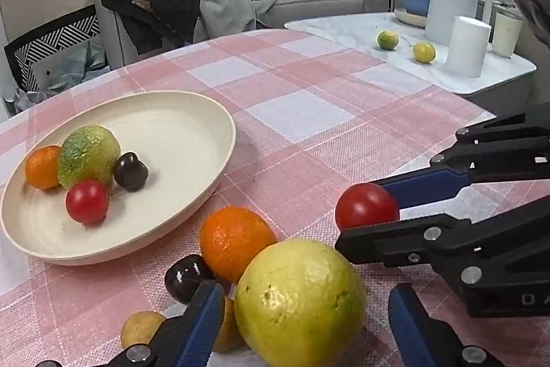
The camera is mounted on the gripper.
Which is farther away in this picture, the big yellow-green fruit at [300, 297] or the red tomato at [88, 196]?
the red tomato

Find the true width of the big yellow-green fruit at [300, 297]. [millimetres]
56 millimetres

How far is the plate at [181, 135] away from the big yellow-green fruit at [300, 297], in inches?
9.9 inches

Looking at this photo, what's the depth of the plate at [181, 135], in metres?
0.319 metres

